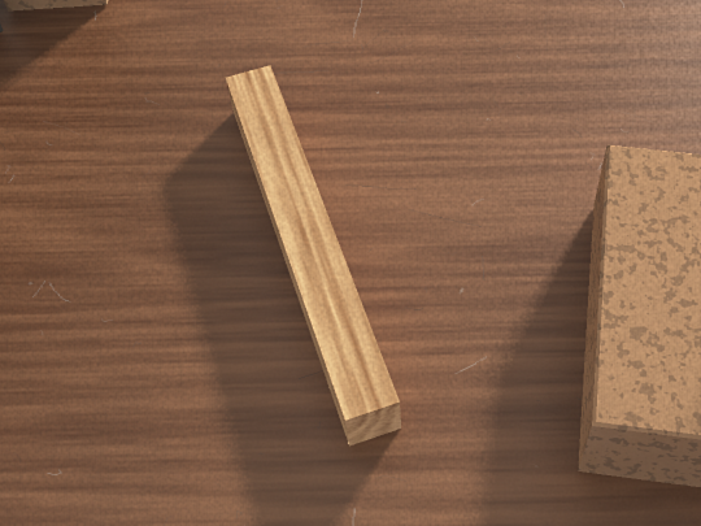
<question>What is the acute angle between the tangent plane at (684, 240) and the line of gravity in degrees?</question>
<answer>90</answer>
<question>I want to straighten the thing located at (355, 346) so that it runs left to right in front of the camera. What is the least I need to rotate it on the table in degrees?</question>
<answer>72</answer>
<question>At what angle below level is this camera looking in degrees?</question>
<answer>58</answer>
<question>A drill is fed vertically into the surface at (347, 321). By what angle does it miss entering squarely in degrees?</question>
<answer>0</answer>
